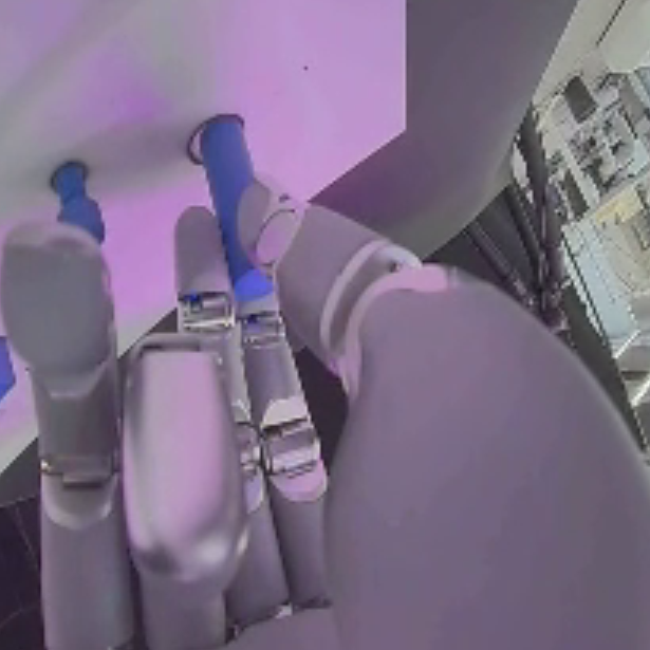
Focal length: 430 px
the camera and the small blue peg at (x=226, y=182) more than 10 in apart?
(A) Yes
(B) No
B
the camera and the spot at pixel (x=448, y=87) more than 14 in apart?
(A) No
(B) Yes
A
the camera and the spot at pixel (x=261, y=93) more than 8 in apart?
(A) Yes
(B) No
B
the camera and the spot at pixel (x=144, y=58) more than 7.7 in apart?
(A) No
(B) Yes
A
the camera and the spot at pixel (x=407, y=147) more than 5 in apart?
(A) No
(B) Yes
B
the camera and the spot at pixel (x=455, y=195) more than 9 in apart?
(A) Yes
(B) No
A
